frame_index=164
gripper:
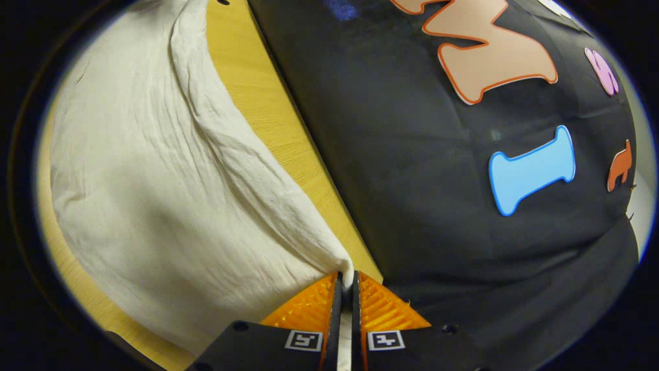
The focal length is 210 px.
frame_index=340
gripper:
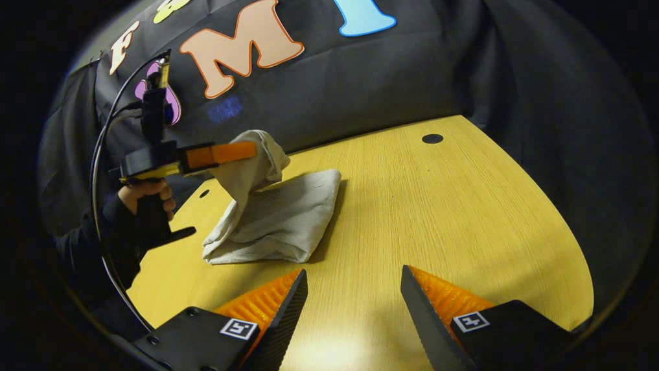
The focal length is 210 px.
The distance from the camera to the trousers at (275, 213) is 40.1 cm.
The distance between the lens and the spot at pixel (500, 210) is 23.6 cm.
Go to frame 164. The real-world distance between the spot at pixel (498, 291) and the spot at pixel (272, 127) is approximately 78.6 cm.
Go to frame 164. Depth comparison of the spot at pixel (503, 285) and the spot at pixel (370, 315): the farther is the spot at pixel (503, 285).
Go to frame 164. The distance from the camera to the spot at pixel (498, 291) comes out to 39.5 cm.
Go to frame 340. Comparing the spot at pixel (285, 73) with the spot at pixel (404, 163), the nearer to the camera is the spot at pixel (404, 163).
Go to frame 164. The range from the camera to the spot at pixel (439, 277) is 46.8 cm.
